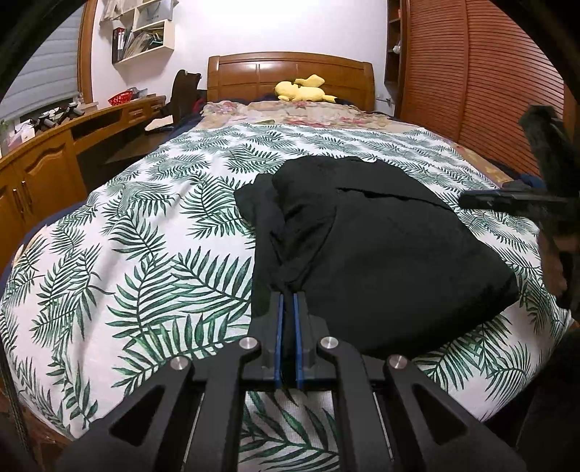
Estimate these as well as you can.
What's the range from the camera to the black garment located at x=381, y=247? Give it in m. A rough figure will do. About 0.14 metres
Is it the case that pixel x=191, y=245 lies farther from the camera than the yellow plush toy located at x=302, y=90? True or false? False
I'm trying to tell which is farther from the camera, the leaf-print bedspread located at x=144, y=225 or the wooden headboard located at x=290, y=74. The wooden headboard
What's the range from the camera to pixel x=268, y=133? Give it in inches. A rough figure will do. About 26 inches
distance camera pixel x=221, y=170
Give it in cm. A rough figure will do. About 39 centimetres
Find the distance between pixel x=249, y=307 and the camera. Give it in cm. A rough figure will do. About 17 centimetres
